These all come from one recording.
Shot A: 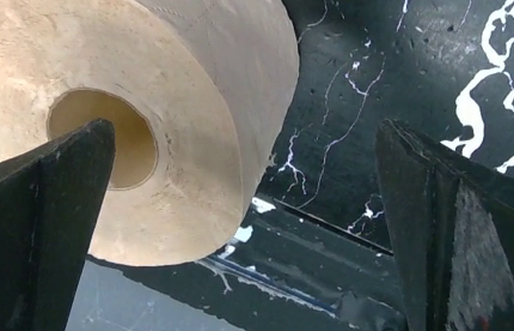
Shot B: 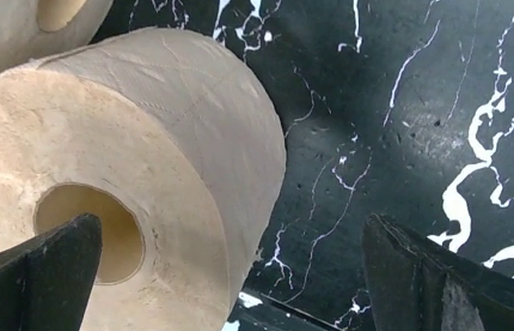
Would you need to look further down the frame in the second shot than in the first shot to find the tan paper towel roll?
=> Yes
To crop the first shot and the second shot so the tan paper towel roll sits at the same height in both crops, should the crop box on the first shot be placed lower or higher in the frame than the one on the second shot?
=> Higher
